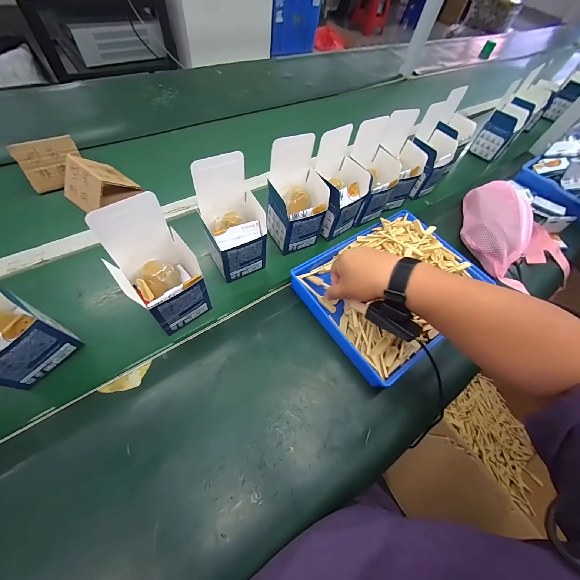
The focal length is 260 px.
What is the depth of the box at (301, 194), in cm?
46.8
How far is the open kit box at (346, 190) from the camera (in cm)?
50.7
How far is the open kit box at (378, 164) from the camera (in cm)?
53.6
